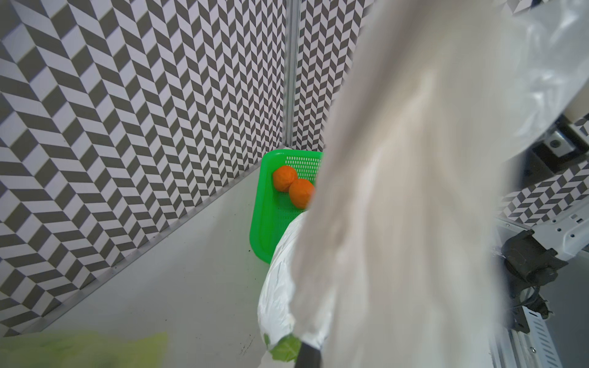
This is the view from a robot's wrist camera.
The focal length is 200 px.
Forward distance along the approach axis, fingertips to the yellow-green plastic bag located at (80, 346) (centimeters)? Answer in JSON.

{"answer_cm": 11.6}

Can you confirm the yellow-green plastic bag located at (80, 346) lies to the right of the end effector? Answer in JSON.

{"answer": false}

